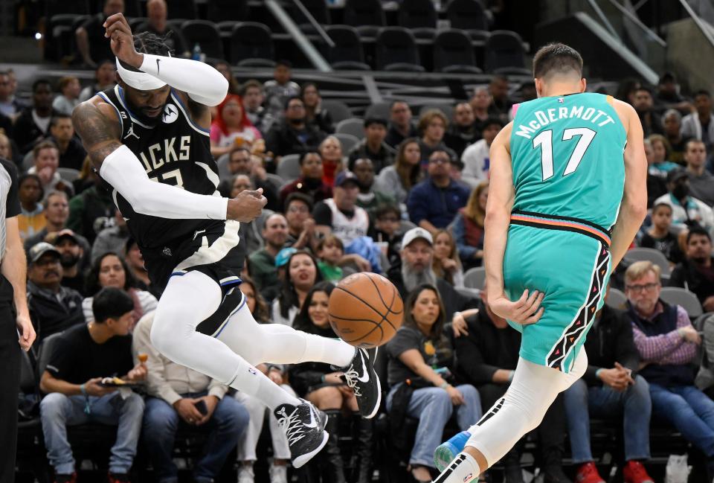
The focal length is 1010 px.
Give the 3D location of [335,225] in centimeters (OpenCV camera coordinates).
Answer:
(-21, -16, 1005)

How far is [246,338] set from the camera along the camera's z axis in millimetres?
5262

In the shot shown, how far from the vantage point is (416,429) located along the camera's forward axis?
299 inches

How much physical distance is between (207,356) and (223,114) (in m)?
7.28

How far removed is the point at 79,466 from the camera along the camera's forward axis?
7648mm

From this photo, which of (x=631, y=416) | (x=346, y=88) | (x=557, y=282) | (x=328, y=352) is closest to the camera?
(x=557, y=282)

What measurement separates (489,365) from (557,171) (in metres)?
3.48

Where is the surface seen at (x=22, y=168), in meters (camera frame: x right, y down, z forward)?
(-3.68, -0.80, 11.08)

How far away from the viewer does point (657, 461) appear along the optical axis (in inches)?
313

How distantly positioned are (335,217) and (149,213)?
17.6 ft

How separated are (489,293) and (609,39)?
12901 millimetres

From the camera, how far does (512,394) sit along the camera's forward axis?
4785 millimetres

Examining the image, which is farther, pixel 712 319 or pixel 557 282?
pixel 712 319

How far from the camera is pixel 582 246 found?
182 inches

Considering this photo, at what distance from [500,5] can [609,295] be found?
12421 millimetres

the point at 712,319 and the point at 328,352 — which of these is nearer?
the point at 328,352

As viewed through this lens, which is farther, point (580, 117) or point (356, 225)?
point (356, 225)

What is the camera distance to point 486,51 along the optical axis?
17.0 m

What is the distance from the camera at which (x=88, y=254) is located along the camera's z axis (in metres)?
9.19

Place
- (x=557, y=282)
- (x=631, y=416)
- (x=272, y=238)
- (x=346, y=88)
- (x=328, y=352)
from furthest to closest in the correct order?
(x=346, y=88), (x=272, y=238), (x=631, y=416), (x=328, y=352), (x=557, y=282)

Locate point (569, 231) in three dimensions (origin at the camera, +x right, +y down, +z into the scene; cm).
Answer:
(98, -4, 464)

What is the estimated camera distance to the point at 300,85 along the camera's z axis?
15.1 meters

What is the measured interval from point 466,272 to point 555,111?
4954 mm
